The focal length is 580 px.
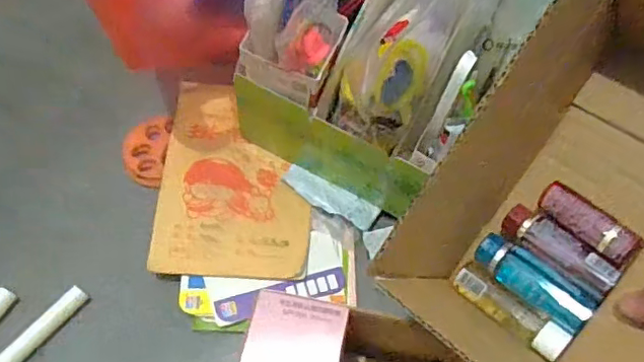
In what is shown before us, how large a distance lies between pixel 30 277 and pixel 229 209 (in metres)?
0.176

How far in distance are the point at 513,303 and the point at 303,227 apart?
20.7cm

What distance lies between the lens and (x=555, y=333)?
32.2 centimetres

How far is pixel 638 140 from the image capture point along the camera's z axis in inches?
13.33

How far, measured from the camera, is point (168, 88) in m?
0.595

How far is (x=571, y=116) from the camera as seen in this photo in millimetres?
358

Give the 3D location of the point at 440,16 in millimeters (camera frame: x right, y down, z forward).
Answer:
(89, -122, 433)

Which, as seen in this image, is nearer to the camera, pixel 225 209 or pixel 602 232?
pixel 602 232

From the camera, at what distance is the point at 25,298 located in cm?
49.4

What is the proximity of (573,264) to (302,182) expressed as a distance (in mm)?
253

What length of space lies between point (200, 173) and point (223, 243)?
2.72 inches

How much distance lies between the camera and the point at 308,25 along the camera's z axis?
405mm

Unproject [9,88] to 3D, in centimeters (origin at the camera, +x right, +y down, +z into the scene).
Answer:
(-29.7, -8.7, 57.7)

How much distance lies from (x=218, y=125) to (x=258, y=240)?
0.122 metres

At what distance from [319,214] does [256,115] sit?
0.107m

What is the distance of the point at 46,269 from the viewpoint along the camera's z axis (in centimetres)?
50.8

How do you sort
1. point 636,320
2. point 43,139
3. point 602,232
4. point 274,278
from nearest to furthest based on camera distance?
point 636,320 < point 602,232 < point 274,278 < point 43,139

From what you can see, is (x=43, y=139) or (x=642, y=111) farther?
(x=43, y=139)

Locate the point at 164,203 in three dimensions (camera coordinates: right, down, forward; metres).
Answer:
(-0.133, 0.019, 0.501)

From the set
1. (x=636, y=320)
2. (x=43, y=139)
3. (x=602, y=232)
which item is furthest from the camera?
(x=43, y=139)

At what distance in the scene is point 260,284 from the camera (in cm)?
47.5

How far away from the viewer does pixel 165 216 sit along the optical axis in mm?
497

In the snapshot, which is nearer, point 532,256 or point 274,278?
point 532,256
